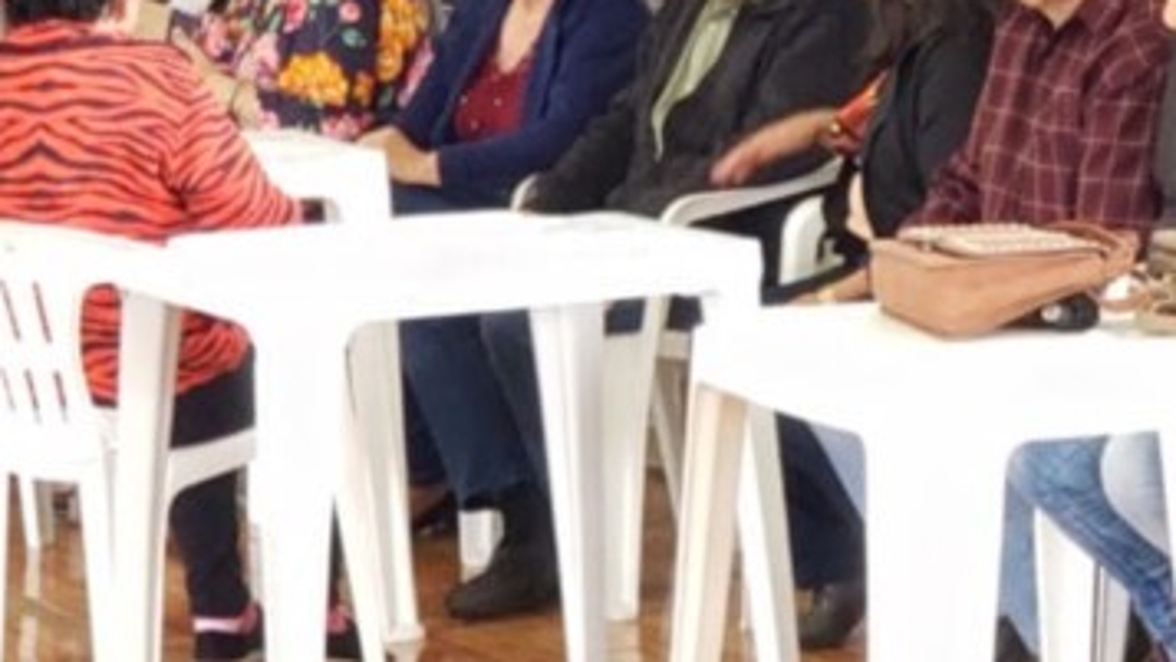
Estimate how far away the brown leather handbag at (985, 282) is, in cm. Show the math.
Opposite edges: (866, 272), (1131, 272)
Actual size ≈ 24.7 cm
Apparent size = 1131 - 866 = 265 px
Focal length ≈ 4280 px
Distance from the camera = focal length · actual size / apparent size = 4280 · 24.7 / 265 = 398.9 cm
